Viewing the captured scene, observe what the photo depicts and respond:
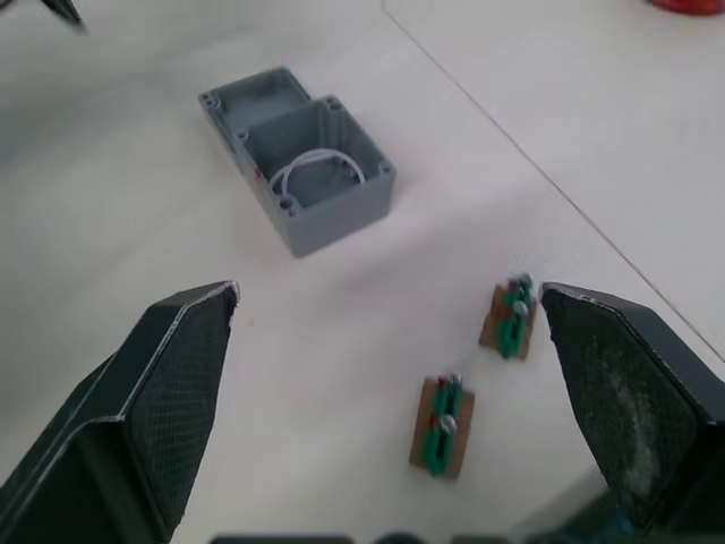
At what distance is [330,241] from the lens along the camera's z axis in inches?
10.69

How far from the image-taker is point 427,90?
1.132 ft

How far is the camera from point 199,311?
0.268ft

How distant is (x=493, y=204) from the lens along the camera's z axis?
290mm

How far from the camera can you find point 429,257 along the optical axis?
0.888ft

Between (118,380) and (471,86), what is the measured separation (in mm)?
349

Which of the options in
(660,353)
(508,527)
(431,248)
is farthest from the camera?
(431,248)

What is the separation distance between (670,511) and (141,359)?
0.080 m

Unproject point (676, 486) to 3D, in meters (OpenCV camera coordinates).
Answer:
(0.045, 0.031, 0.063)

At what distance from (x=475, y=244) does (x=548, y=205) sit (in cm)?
6.0

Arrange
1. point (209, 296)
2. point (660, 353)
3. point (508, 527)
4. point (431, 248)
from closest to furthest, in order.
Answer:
point (660, 353)
point (209, 296)
point (508, 527)
point (431, 248)

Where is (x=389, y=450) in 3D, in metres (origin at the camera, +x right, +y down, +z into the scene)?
(0.013, 0.089, 0.218)

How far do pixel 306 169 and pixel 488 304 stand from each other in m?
0.147

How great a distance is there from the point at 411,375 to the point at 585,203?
0.540 ft

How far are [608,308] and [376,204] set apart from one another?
19.7 centimetres

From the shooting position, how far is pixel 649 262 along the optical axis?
0.879 ft

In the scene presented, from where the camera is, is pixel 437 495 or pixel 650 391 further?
pixel 437 495

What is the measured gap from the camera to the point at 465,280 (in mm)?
263

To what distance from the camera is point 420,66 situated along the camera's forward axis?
360 mm

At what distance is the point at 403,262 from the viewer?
10.59 inches

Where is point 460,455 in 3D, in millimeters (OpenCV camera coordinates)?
(47, 89, 213)

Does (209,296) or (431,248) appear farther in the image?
(431,248)

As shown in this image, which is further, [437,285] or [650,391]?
[437,285]
